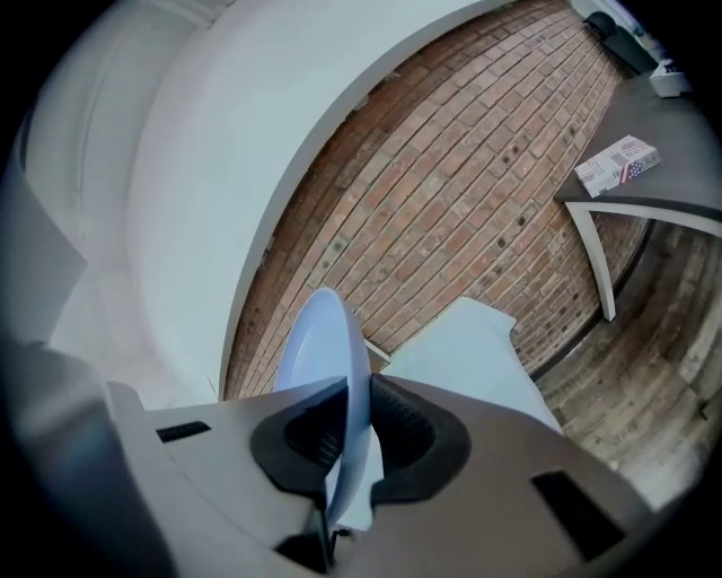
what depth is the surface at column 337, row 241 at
57.9 cm

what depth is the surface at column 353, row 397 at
9.6 cm

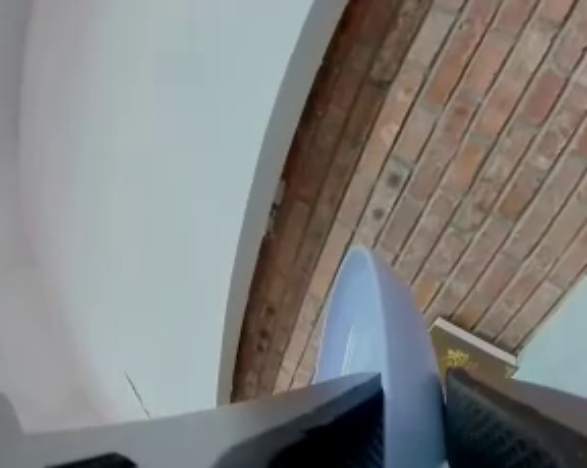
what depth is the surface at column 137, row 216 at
90.8 cm

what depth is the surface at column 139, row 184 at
84.9 cm

